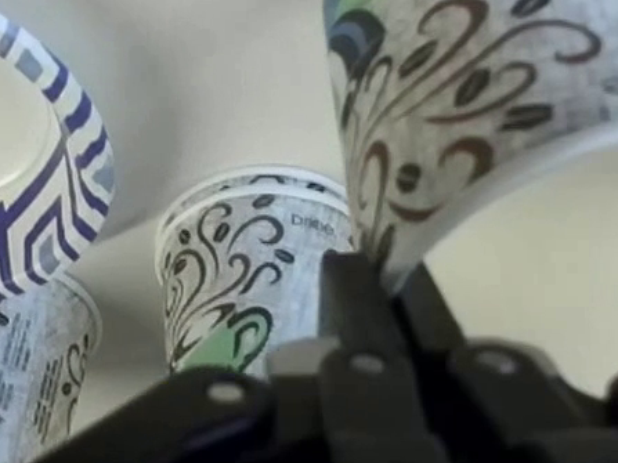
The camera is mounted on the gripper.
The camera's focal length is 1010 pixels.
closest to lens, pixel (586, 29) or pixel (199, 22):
Pixel (586, 29).
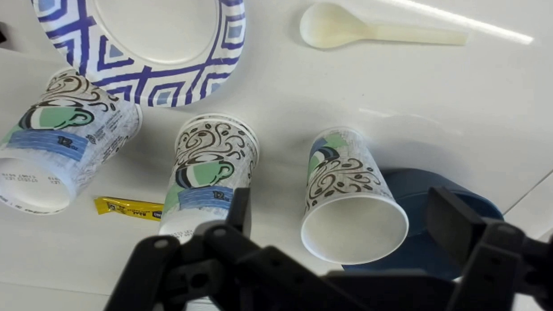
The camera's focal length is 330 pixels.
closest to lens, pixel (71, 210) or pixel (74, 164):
Pixel (74, 164).
